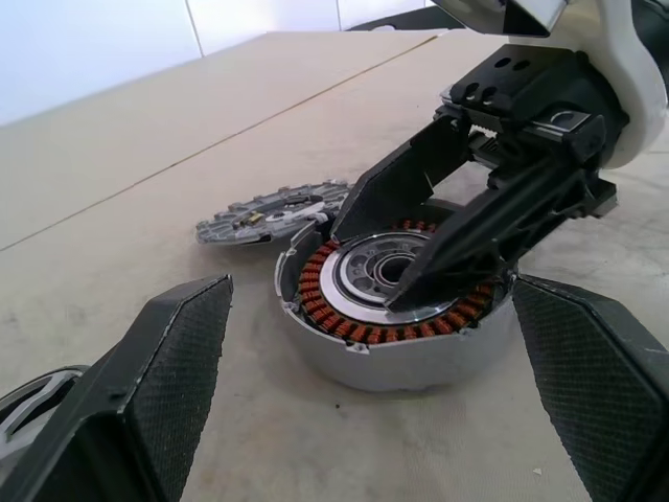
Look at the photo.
Need depth of the surface at 250,130 from the camera. Answer in a sentence.
Relative to the camera, the surface at 250,130 sits at a depth of 15.0 inches.
Need depth of the surface at 289,380 from the camera. Answer in a sentence.
Relative to the camera, the surface at 289,380 sits at a depth of 6.2 inches.
Need depth of the surface at 232,468 from the camera. Answer in a sentence.
Relative to the camera, the surface at 232,468 sits at a depth of 5.2 inches.
Need depth of the surface at 292,358 from the camera. Answer in a sentence.
Relative to the camera, the surface at 292,358 sits at a depth of 6.5 inches.
Need depth of the surface at 581,450 from the camera. Answer in a sentence.
Relative to the camera, the surface at 581,450 sits at a depth of 2.9 inches.
Need depth of the surface at 532,172 from the camera. Answer in a sentence.
Relative to the camera, the surface at 532,172 sits at a depth of 5.3 inches.
the depth at the surface at 376,471? Answer in a sentence.
The surface at 376,471 is at a depth of 4.9 inches.
Q: distance between the surface at 232,468 and the surface at 250,130? Answer in a sentence.
The surface at 232,468 and the surface at 250,130 sit about 12.4 inches from each other.
